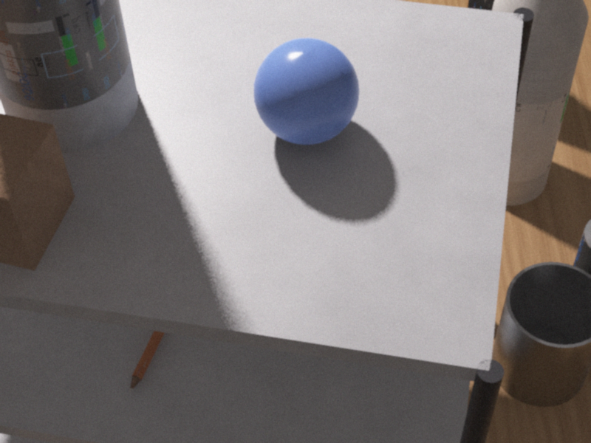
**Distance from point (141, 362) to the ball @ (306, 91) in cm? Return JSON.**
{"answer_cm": 27.0}

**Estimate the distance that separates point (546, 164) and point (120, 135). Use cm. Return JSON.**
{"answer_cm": 55.6}

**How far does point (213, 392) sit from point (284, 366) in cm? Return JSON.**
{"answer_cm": 5.7}

